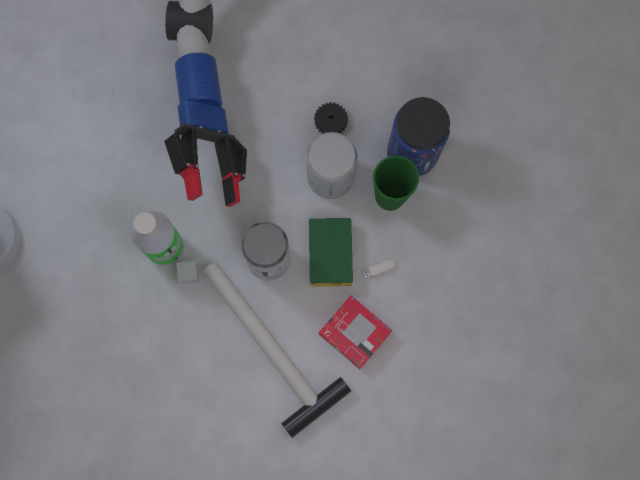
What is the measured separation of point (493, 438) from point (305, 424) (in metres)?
0.28

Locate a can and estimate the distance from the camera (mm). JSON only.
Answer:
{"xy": [266, 251], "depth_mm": 1246}

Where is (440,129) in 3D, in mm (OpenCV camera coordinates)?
(169, -155, 1258)

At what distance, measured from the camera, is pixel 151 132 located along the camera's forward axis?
1.41m

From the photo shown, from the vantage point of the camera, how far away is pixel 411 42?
144.0cm

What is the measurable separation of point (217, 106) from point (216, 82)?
3.5 centimetres

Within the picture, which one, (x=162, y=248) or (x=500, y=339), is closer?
(x=162, y=248)

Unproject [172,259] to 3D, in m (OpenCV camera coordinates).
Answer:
(-0.221, 0.029, 1.338)

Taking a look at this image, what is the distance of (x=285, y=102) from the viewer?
4.655 ft

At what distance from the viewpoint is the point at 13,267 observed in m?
1.36

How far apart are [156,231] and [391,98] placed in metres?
0.44

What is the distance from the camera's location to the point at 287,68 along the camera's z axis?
4.694ft

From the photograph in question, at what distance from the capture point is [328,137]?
1.29 metres

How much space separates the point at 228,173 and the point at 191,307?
212mm

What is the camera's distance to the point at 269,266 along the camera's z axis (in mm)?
1244

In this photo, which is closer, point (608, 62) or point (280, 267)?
point (280, 267)

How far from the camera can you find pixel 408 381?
133.1cm

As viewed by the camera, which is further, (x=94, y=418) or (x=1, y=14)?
(x=1, y=14)
